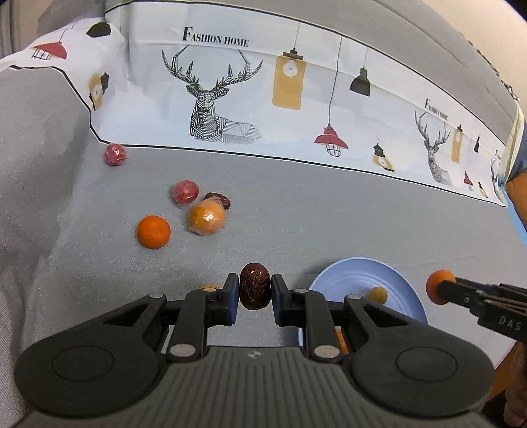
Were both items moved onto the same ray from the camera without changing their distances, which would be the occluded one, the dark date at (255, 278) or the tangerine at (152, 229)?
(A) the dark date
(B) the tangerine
B
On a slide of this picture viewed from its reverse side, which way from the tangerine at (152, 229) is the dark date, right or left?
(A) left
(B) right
A
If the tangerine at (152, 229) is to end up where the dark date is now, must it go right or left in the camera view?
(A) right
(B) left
A
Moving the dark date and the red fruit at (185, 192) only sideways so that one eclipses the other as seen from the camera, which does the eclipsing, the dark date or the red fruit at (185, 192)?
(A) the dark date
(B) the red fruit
A
